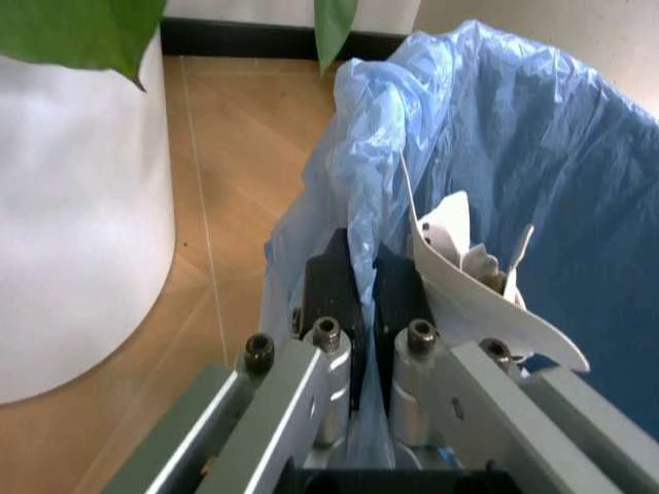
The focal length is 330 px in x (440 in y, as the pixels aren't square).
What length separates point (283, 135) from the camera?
703 millimetres

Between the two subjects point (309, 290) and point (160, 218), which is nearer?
point (309, 290)

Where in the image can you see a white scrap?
(467, 283)

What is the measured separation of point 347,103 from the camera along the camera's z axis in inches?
4.94

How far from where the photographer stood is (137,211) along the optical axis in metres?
0.354

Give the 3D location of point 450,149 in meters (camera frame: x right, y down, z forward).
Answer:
(0.067, -0.040, 0.178)

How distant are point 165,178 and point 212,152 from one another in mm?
219

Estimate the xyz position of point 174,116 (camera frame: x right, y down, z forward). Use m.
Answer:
(-0.293, -0.193, 0.644)

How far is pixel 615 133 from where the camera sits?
6.89 inches

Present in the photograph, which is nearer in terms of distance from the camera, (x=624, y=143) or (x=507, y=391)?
(x=507, y=391)

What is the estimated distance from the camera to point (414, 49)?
0.138 meters

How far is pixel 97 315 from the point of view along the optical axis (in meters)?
0.370

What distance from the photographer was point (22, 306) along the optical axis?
11.71 inches

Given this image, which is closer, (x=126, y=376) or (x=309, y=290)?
(x=309, y=290)

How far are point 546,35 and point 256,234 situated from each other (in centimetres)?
45.8

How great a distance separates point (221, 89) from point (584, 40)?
627mm

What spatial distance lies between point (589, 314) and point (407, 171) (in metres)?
0.169

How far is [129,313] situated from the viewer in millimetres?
417
